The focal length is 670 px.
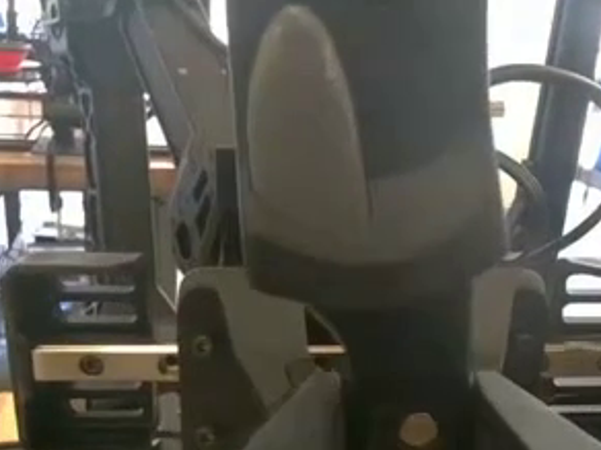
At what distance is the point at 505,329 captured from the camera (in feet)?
0.521

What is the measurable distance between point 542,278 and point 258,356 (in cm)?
8.1

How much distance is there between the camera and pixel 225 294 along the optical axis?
0.158 metres

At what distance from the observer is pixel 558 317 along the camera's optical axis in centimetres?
18.5

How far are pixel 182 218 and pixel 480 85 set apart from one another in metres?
0.245

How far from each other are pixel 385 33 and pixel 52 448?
0.516ft

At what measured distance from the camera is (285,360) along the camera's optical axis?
156mm

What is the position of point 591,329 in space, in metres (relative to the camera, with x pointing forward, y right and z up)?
(0.186, 0.085, -0.030)

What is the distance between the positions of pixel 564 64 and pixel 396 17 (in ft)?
1.638

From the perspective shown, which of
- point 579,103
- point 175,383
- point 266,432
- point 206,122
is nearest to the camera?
point 266,432

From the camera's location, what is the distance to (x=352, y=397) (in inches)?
3.81

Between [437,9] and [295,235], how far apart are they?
0.035m

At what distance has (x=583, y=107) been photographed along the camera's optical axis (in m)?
0.541

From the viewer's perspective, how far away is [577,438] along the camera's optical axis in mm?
75

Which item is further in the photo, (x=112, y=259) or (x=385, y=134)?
(x=112, y=259)

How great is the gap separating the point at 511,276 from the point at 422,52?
0.299 feet

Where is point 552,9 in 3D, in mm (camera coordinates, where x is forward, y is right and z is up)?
(556, 210, 179)

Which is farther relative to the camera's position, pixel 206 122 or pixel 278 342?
pixel 206 122

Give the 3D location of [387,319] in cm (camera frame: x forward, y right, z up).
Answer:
(9.3, 1.3, -1.3)

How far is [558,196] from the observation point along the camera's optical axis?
0.564m

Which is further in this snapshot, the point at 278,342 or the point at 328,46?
the point at 278,342

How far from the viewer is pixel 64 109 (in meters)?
1.784

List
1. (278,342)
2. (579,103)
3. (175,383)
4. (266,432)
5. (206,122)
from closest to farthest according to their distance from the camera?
(266,432) < (278,342) < (175,383) < (206,122) < (579,103)
